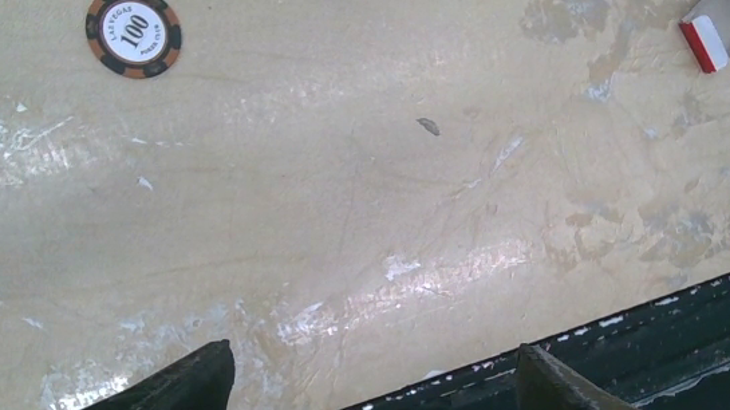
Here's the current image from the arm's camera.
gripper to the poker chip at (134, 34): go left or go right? Left.
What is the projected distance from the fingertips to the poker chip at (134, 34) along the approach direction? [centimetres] 16.9 cm.
